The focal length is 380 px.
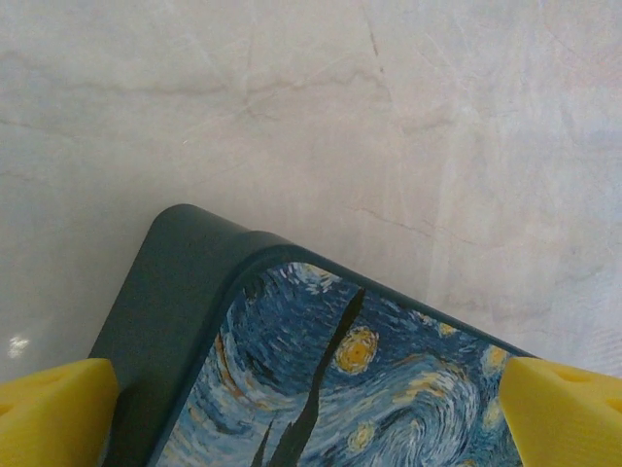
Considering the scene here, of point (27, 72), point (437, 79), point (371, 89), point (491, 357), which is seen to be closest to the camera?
point (27, 72)

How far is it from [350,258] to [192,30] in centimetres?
11.7

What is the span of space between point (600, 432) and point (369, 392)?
0.049 meters

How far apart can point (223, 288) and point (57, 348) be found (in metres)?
0.088

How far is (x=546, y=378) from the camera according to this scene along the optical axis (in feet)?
0.252

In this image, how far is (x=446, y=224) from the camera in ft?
0.736

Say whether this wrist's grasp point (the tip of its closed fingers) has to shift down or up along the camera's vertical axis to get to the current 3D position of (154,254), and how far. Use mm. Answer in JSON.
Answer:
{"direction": "up", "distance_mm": 29}

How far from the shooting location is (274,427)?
0.276ft

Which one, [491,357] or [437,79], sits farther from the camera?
[437,79]

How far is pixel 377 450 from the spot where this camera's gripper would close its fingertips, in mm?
36

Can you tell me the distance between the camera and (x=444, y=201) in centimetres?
21.9

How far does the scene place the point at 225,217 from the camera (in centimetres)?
14.8

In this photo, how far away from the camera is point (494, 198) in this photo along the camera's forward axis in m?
0.246

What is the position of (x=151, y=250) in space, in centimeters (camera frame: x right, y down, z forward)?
(-4.9, 0.5, 12.2)

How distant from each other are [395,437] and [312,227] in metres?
0.091

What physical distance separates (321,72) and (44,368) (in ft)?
0.489

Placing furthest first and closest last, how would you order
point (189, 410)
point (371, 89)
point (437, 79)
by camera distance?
point (437, 79), point (371, 89), point (189, 410)

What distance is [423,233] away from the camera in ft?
0.705

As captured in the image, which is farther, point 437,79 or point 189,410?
point 437,79

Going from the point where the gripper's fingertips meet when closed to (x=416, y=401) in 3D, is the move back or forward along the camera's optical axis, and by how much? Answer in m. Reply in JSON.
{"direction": "forward", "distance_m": 0.020}

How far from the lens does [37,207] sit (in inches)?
4.53

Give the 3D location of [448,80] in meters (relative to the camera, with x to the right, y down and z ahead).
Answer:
(0.076, -0.082, 0.200)

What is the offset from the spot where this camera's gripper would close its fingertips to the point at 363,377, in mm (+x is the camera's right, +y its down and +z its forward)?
(14, 1, 4)

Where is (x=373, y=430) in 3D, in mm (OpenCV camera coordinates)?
(19, 54, 104)

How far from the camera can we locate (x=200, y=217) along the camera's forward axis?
4.65 inches

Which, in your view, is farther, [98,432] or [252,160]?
[252,160]

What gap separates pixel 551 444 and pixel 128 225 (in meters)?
0.131
